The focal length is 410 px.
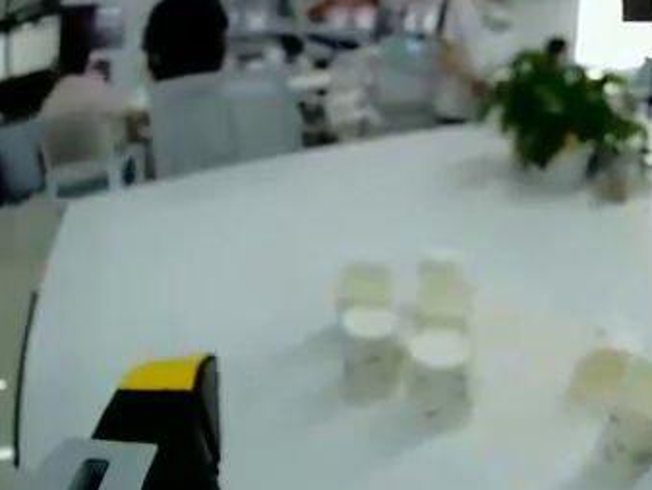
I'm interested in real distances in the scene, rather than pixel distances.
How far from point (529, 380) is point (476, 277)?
8.13 inches

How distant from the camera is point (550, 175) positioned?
80.7cm

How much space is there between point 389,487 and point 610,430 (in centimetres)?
18.1

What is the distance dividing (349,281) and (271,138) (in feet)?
2.842

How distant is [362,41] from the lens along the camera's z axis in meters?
5.031

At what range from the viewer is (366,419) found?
0.373 metres

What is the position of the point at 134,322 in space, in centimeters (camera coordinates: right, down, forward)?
(-27.4, 11.3, 52.9)

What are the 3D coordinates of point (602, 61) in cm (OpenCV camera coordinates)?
(377.9, -254.5, 437.9)

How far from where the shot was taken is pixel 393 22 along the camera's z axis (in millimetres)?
4910

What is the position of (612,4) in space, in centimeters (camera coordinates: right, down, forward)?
(379.6, -329.4, 393.5)

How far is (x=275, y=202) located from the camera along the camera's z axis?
87.0cm

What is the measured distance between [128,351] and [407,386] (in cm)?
34.3

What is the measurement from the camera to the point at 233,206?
87.5cm

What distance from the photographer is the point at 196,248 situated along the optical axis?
71.0cm

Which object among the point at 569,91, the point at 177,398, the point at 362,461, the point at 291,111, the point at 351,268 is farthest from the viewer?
the point at 291,111

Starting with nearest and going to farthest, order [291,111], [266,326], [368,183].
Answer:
[266,326], [368,183], [291,111]

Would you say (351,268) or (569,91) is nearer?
(351,268)

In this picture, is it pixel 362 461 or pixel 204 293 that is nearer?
pixel 362 461

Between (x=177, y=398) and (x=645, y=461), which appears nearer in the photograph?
(x=177, y=398)

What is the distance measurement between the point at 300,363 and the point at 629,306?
16.72 inches

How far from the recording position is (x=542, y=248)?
1.986ft

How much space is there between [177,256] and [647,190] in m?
0.990

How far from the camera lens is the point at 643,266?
19.99 inches
